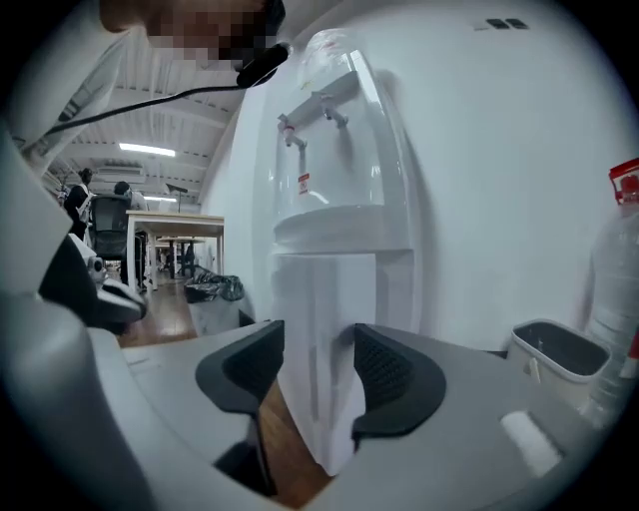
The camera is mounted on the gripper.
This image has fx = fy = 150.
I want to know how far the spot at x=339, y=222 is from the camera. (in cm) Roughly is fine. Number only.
21

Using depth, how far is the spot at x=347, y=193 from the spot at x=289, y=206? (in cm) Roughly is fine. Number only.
15

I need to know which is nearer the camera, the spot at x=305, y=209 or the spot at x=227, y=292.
spot at x=305, y=209

